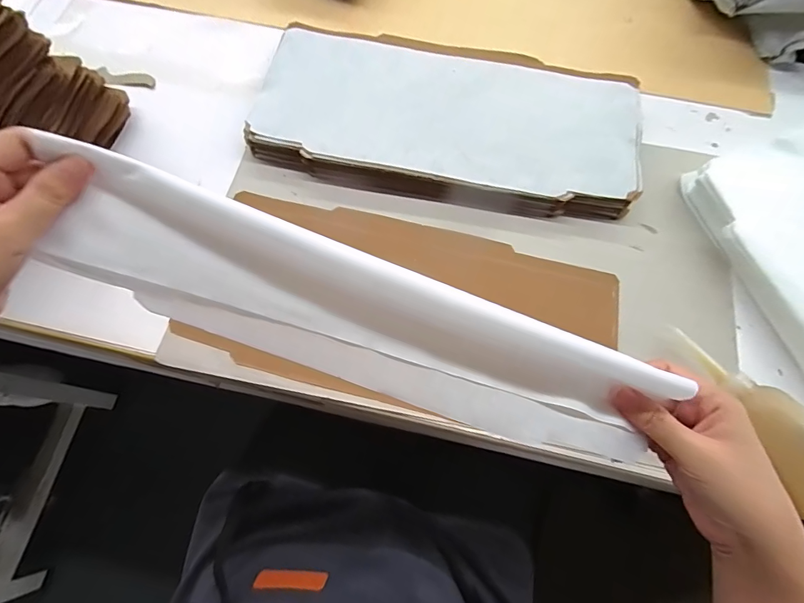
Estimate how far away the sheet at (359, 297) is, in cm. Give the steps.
Opposite edges: (25, 132), (685, 399)
True span ≈ 47.4 cm
Span in the image = √((685 − 25)² + (399 − 132)²) = 712 px
Focal length ≈ 410 px
Distance = focal length × true span / span in the image = 410 × 47.4 / 712 = 27.3 cm
